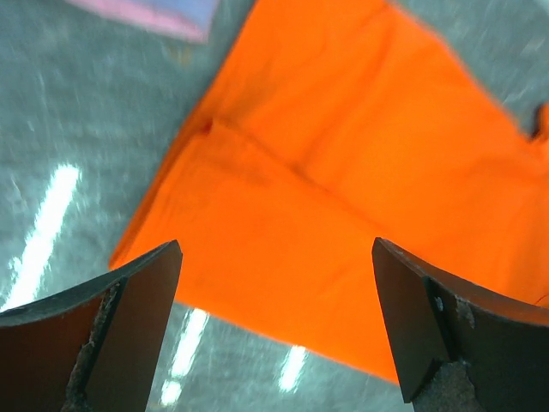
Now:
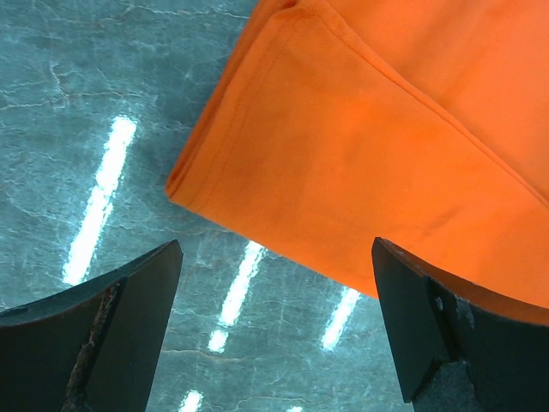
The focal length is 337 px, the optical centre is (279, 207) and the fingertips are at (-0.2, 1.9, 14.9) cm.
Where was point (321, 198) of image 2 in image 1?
[236, 265]
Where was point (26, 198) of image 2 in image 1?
out of view
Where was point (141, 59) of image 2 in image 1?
[87, 169]
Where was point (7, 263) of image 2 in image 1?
out of view
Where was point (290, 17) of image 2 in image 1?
[206, 136]
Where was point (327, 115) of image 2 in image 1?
[238, 202]
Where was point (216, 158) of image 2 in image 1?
[149, 241]
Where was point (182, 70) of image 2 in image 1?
[121, 175]
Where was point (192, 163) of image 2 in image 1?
[133, 242]
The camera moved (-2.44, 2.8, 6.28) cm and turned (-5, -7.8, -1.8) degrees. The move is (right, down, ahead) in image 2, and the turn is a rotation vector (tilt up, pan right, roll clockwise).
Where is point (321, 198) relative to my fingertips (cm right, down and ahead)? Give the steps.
Same point in image 1: (236, 265)
Lens distortion: small
With the camera's turn undone = (236, 265) rotated by (5, 7.8, 1.8) degrees = (281, 234)
Shift in x = 281 - 321 = -40 px
Pixels from centre = 281 - 279 = 2 px
Depth = (focal length × move right - pixels from centre × move ahead) / shift = (337 × (-2.44) - 2 × 6.28) / (-40) = (-822.28 - 12.56) / (-40) = -834.84 / (-40) = 20.9 cm
Right of the camera = (x - centre x) × depth / focal length = (321 - 279) × 20.9 / 337 = 2.6 cm
Down from the camera = (y - centre y) × depth / focal length = (198 - 207) × 20.9 / 337 = -0.6 cm
From the fingertips = (right, down, depth) - fingertips = (2.6, -0.6, 20.9) - (-0.2, 1.9, 14.9) = (2.8, -2.5, 6.0) cm
Between the fingers? no
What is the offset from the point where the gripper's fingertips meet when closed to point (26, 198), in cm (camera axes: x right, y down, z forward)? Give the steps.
Same point in image 1: out of view, so can't triangulate
Estimated depth ≈ 17.3 cm
Right of the camera ≈ -13.2 cm
Down from the camera ≈ -0.4 cm
From the fingertips = (right, down, depth) - fingertips = (-13.2, -0.4, 17.3) - (-0.2, 1.9, 14.9) = (-13.0, -2.3, 2.4) cm
Between the fingers? no
